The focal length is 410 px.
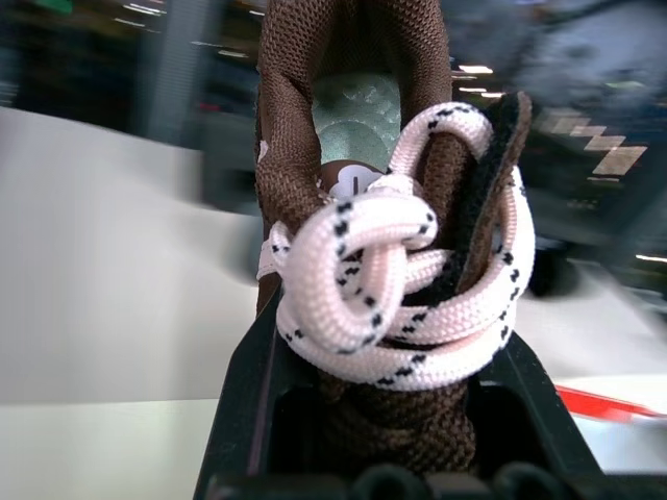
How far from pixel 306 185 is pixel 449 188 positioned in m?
0.026

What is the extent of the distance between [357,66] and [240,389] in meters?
0.093

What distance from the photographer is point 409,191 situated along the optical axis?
0.067 meters

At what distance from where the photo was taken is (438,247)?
62mm

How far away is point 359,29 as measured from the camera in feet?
0.341

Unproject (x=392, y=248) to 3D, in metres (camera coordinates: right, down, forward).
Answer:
(0.008, 0.000, 0.058)

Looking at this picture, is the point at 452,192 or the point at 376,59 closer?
the point at 452,192

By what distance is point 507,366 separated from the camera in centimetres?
6.4

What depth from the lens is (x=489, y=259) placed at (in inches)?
2.38

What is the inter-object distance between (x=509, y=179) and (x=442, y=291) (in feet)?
0.066

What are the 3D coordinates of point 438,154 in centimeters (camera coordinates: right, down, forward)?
(1.6, -1.5, 6.2)

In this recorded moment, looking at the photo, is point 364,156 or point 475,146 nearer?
point 475,146

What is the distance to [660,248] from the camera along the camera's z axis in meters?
0.792

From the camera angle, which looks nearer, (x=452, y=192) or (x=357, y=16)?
(x=452, y=192)

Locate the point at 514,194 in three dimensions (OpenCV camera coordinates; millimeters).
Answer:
(28, -9, 62)

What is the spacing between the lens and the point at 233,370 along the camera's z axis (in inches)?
2.50

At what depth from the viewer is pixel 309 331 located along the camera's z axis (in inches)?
2.12

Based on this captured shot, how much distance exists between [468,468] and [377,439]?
0.050ft

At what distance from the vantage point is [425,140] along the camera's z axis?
2.54 inches
